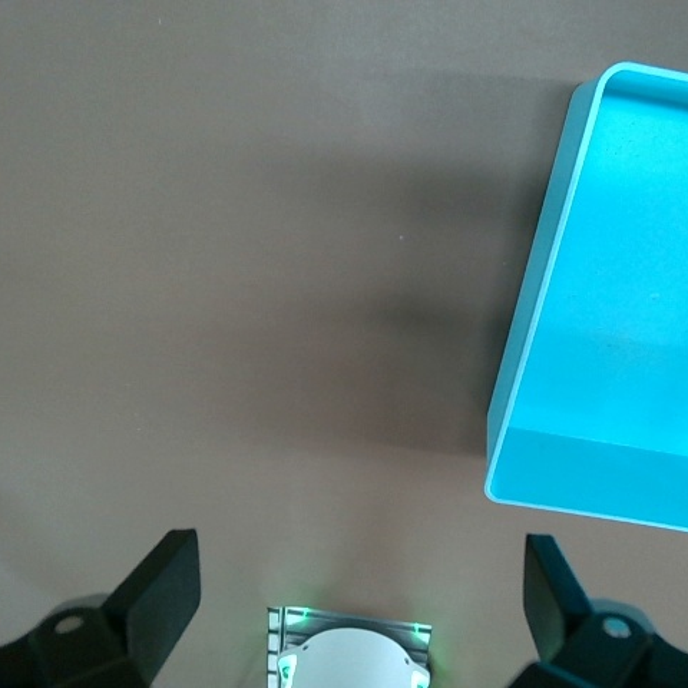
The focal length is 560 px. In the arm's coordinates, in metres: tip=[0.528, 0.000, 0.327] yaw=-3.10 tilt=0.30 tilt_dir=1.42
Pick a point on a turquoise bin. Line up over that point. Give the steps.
Turquoise bin: at (678, 380)
Spot straight below the gripper: (408, 259)
Gap right in the picture ≈ 0.243 m
Gap up in the picture ≈ -0.110 m
Picture right, in the arm's axes = (cos(yaw), sin(yaw)) = (cos(-3.10), sin(-3.10)) = (-0.999, -0.042)
Picture up, in the arm's axes = (-sin(yaw), cos(yaw)) = (0.042, -0.999)
Move = gap right × picture right + gap up × picture up = 0.243 × (-0.999, -0.042) + (-0.110) × (0.042, -0.999) = (-0.247, 0.100) m
Goal = tip + move = (0.528, 0.000) + (-0.247, 0.100) = (0.281, 0.100) m
Distance to move = √((-0.247)² + 0.100²) = 0.266 m
Already lined up (within 0.02 m)? 0.266 ≥ 0.02, so no
